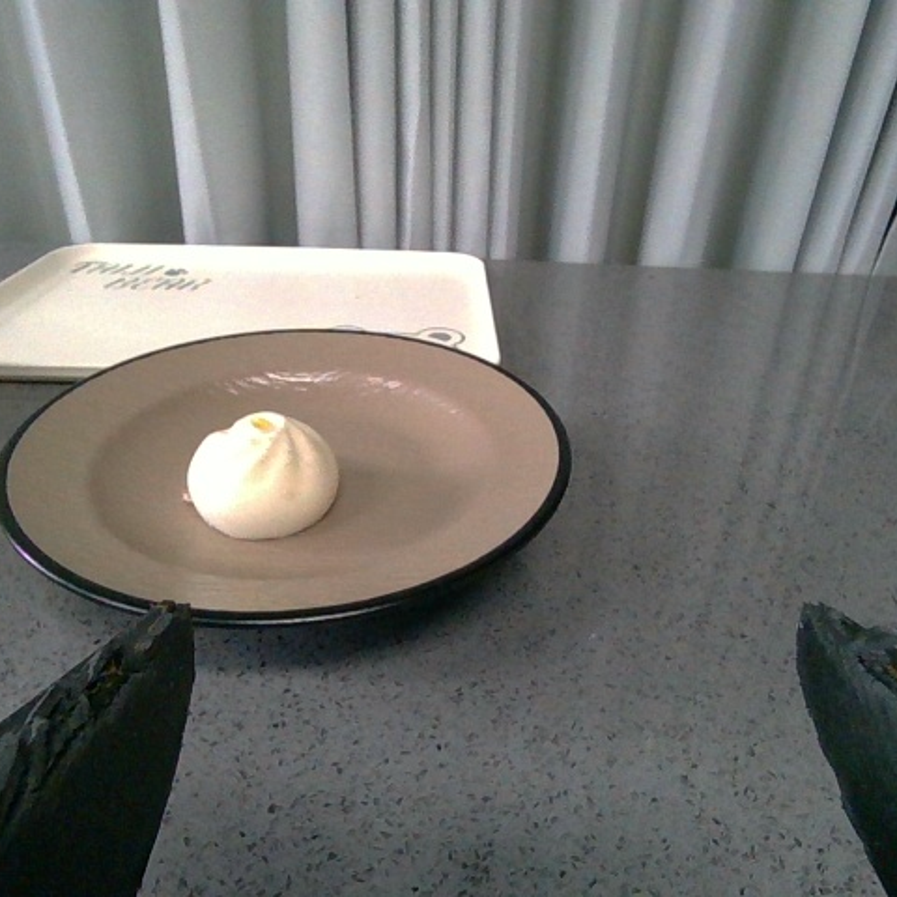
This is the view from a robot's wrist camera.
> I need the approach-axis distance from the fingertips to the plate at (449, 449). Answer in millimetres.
I'd say 221 millimetres.
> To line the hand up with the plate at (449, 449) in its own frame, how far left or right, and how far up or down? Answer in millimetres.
Move the gripper 5 millimetres to the right and 97 millimetres down.
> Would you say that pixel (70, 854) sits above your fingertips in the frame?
No.
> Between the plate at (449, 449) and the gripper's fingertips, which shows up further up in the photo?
The plate at (449, 449) is further up in the photo.
